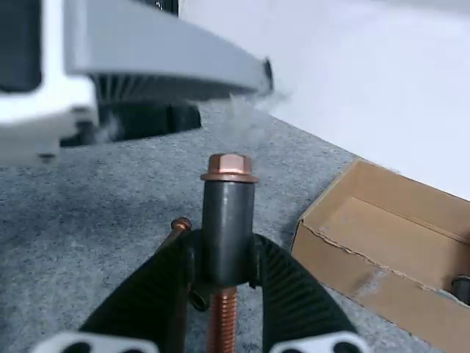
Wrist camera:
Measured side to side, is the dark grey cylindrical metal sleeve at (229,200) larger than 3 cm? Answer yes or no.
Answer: No.
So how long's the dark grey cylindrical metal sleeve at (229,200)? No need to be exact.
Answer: Around 3 cm.
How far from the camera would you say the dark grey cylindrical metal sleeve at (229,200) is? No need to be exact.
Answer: Around 11 cm.
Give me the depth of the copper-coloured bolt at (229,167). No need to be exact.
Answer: Around 11 cm.
